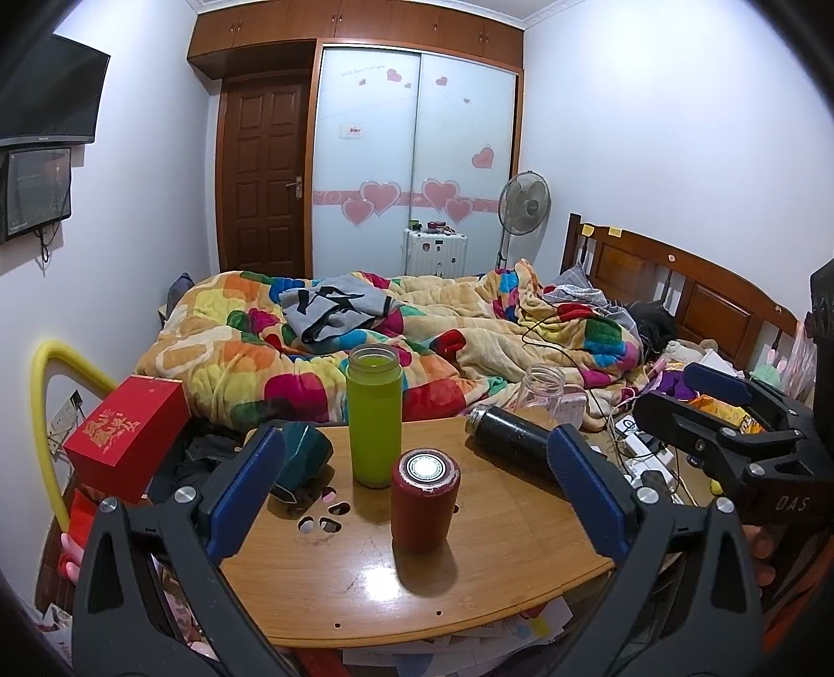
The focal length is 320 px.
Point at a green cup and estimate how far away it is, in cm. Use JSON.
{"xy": [375, 414], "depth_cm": 33.2}
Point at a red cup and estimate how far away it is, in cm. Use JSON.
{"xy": [425, 503], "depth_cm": 24.3}
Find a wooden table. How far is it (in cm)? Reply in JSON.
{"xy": [364, 589], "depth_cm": 24.9}
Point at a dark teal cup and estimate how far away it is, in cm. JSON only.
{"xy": [304, 459], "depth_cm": 34.4}
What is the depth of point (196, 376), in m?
0.563
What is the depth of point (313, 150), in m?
1.819
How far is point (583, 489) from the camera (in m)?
0.085
